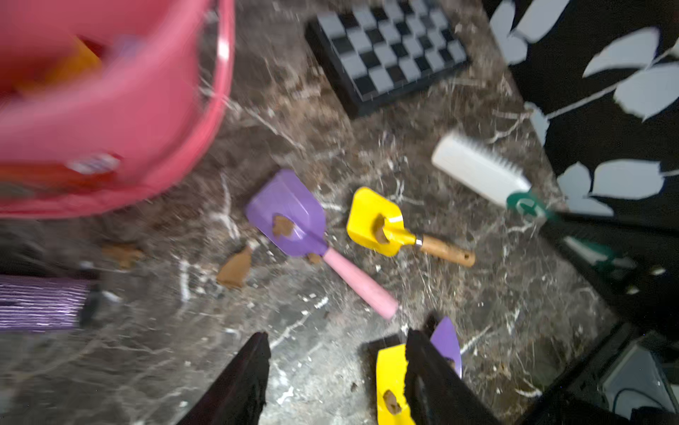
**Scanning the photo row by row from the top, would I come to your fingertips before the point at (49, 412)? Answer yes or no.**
yes

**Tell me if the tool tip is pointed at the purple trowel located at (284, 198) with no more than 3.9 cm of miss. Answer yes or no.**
no

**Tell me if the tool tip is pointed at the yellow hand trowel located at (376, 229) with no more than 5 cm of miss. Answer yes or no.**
no

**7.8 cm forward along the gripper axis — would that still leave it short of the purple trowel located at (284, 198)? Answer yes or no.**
yes

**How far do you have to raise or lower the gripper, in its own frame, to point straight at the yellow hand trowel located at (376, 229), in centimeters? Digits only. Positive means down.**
7.8

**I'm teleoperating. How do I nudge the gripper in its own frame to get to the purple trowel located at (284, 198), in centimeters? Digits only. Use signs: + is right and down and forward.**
-5.7, 3.0, 19.0

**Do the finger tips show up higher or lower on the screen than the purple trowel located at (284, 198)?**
lower

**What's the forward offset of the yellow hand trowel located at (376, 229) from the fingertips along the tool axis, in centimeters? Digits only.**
20.4

